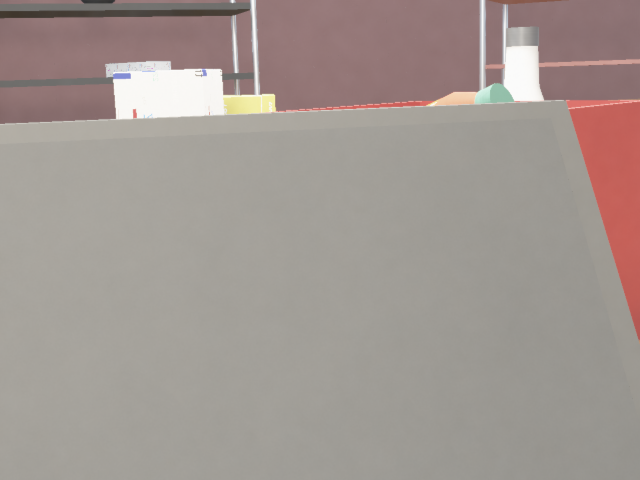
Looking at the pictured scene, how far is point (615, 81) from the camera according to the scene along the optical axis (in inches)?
186.31

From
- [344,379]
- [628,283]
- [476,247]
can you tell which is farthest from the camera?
[628,283]

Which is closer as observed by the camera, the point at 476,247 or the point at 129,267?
the point at 129,267

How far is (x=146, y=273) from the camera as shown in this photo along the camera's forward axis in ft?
0.907

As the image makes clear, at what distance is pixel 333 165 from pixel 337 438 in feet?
0.324

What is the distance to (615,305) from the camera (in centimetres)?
30.0

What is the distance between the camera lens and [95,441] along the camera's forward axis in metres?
0.253

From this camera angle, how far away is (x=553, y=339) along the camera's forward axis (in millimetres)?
290

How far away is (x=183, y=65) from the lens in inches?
154.80

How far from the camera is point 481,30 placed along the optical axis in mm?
2397

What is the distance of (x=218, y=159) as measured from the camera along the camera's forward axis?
298 mm

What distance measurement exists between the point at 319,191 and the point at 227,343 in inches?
2.58

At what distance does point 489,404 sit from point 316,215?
0.288 feet

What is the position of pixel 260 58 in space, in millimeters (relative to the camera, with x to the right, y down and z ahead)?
(-289, -883, 4046)

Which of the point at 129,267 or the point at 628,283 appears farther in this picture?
the point at 628,283

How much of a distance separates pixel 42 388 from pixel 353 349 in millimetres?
99

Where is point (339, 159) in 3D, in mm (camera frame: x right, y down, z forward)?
(7, -30, 306)

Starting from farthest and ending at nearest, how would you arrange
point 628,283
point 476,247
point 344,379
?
point 628,283 → point 476,247 → point 344,379

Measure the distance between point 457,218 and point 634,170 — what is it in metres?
0.305

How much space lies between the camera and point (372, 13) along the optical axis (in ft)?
13.752

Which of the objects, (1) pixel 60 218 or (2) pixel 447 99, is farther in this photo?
(2) pixel 447 99

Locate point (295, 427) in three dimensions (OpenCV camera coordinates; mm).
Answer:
(-8, 59, 264)
